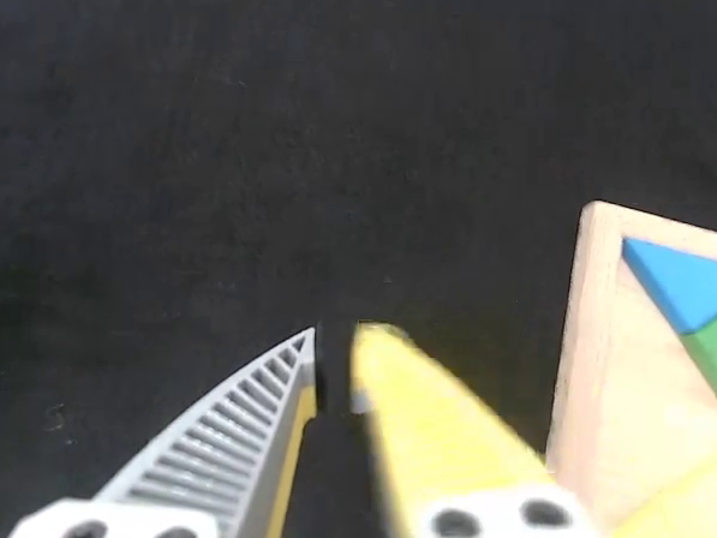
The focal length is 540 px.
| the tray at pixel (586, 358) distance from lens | 0.17 m |
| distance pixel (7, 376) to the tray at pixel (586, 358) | 0.17 m |
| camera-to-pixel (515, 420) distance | 0.17 m |
